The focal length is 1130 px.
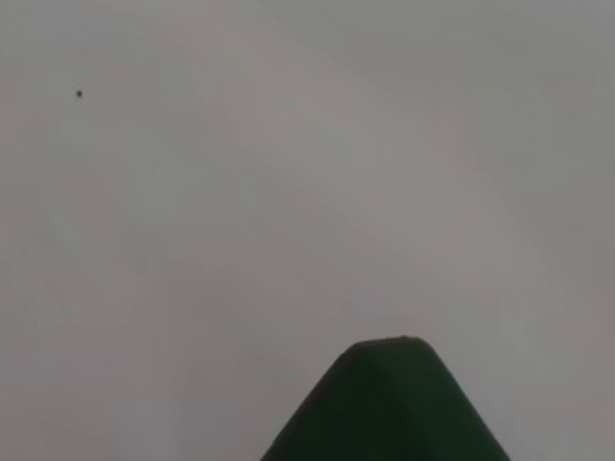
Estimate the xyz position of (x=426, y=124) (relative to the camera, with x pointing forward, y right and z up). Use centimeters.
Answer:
(38.4, 4.1, 3.6)

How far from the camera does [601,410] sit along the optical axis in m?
0.32

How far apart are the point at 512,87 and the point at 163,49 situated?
13.0cm

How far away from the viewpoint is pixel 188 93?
362 mm

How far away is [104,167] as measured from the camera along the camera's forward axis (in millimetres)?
329

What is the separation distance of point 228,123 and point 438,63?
0.309 ft

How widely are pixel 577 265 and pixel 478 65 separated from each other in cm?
9.8

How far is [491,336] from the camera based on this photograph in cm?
32.4

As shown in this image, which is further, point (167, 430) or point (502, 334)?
point (502, 334)

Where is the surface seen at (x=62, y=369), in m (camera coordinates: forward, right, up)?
(0.278, -0.059, -0.034)

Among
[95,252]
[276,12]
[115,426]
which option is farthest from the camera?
[276,12]

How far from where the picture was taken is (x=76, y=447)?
0.27 meters

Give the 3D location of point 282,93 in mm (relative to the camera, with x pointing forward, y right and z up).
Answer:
(375, -8, 46)

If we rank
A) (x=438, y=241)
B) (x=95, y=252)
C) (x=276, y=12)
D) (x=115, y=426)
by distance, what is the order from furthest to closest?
1. (x=276, y=12)
2. (x=438, y=241)
3. (x=95, y=252)
4. (x=115, y=426)

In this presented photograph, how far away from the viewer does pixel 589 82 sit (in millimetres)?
430

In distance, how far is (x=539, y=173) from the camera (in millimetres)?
383

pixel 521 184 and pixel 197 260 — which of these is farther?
pixel 521 184

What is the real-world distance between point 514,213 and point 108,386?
0.492 feet

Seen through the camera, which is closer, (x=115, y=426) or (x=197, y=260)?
(x=115, y=426)

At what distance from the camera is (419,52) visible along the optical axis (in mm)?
413

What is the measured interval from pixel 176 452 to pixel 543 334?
11.8 cm

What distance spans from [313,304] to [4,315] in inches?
3.23

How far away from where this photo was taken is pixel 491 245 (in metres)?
0.35
